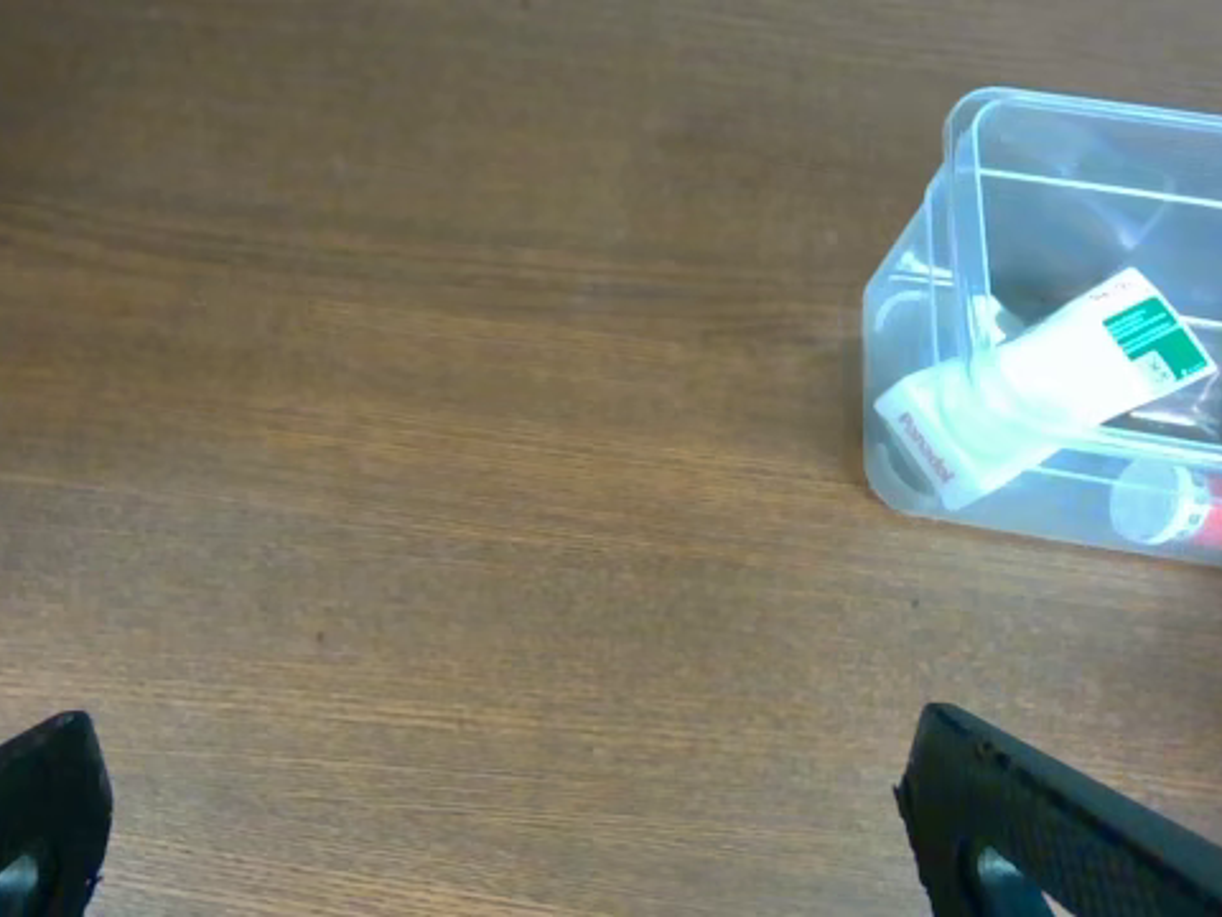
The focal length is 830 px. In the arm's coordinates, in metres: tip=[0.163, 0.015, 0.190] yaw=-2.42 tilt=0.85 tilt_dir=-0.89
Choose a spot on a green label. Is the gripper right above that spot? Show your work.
Green label: pixel (1154, 340)
Going straight down, the gripper lands at: (483, 784)
Offset right in the picture ≈ 0.225 m
Offset up in the picture ≈ 0.143 m
Picture right, in the arm's axes = (cos(yaw), sin(yaw)) = (cos(-2.42), sin(-2.42)) = (-0.751, -0.661)
Picture up, in the arm's axes = (-sin(yaw), cos(yaw)) = (0.661, -0.751)
Move = offset right × picture right + offset up × picture up = 0.225 × (-0.751, -0.661) + 0.143 × (0.661, -0.751) = (-0.074, -0.256) m
New position = tip + move = (0.163, 0.015) + (-0.074, -0.256) = (0.089, -0.241) m
Distance to move = √((-0.074)² + (-0.256)²) = 0.266 m
Lined up (within 0.02 m)? 0.266 ≥ 0.02, so no
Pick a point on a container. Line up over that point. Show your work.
Container: pixel (1085, 189)
Going straight down, the gripper lands at: (483, 784)
Offset right in the picture ≈ 0.214 m
Offset up in the picture ≈ 0.202 m
Picture right, in the arm's axes = (cos(yaw), sin(yaw)) = (cos(-2.42), sin(-2.42)) = (-0.751, -0.661)
Picture up, in the arm's axes = (-sin(yaw), cos(yaw)) = (0.661, -0.751)
Move = offset right × picture right + offset up × picture up = 0.214 × (-0.751, -0.661) + 0.202 × (0.661, -0.751) = (-0.027, -0.293) m
New position = tip + move = (0.163, 0.015) + (-0.027, -0.293) = (0.136, -0.278) m
Distance to move = √((-0.027)² + (-0.293)²) = 0.294 m
Lined up before moving (within 0.02 m)? 0.294 ≥ 0.02, so no
